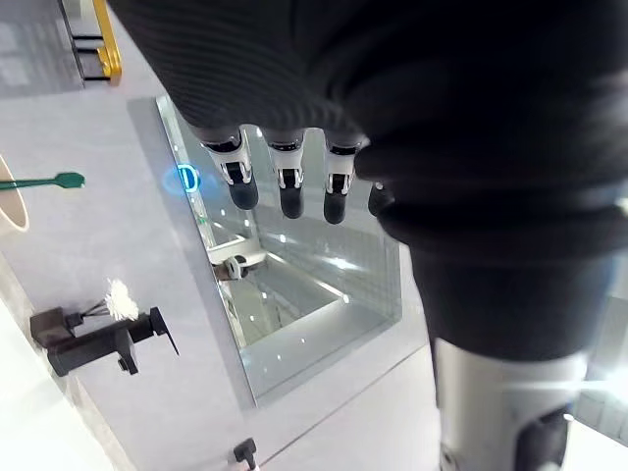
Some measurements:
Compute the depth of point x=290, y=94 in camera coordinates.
Depth: 2.8 inches.

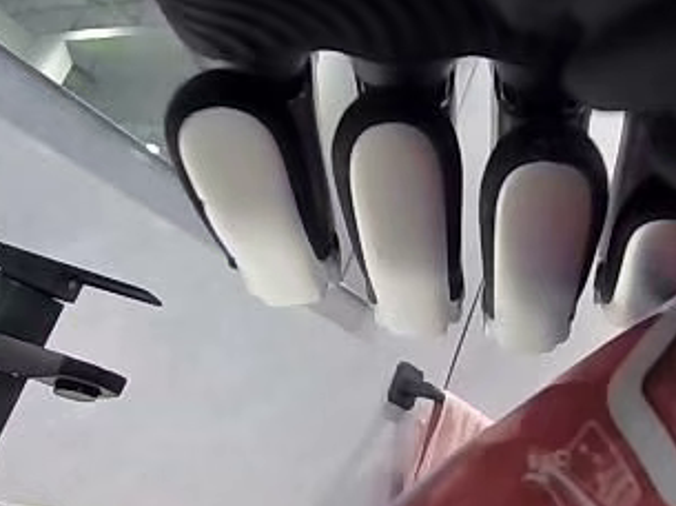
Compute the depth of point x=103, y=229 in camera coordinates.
Depth: 22.7 inches.

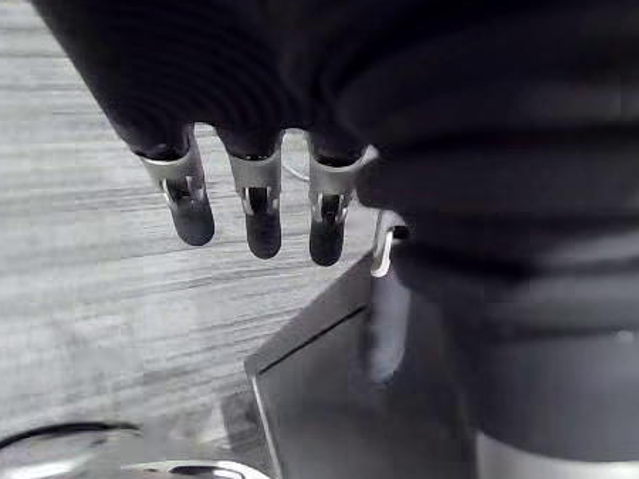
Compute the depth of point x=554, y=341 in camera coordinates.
Depth: 2.3 inches.

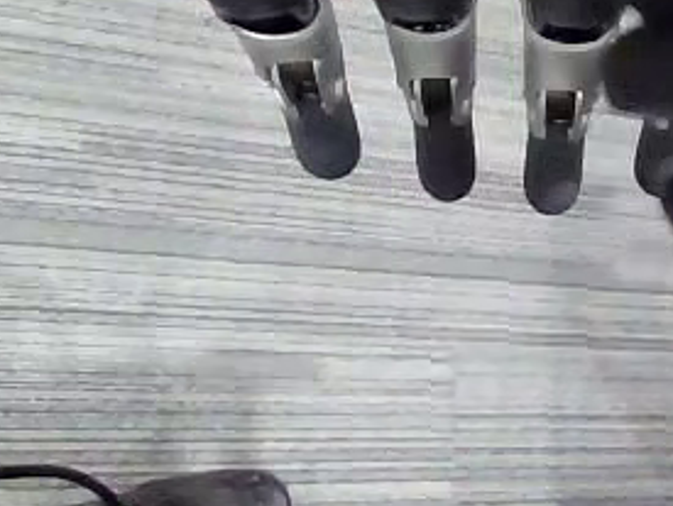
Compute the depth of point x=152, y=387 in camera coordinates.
Depth: 22.9 inches.

